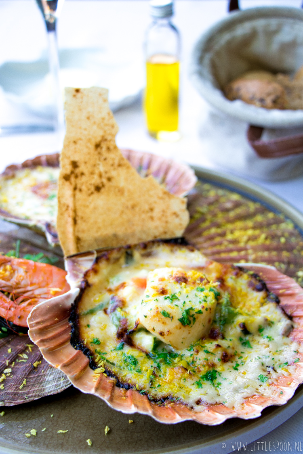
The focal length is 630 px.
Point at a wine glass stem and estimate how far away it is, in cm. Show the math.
Position in the image: (56, 85)
Endpoints: (53, 27), (61, 148)
Size in pixels = √((61 - 53)² + (148 - 27)²) = 121 px
Actual size ≈ 9.4 cm
Distance = focal length · actual size / size in pixels = 630 · 9.4 / 121 = 48.9 cm
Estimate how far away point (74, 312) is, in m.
0.340
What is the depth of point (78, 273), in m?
0.362
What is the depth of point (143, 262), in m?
0.373
